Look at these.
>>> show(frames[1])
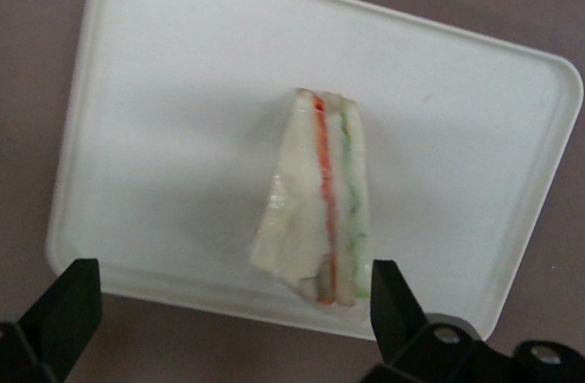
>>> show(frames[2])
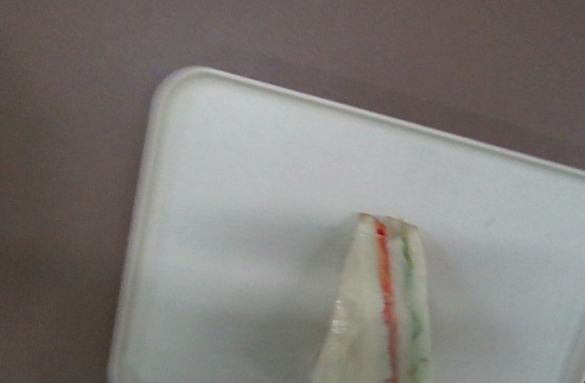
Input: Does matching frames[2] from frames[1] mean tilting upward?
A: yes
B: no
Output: A
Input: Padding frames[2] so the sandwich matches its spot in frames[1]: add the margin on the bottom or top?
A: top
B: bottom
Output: B
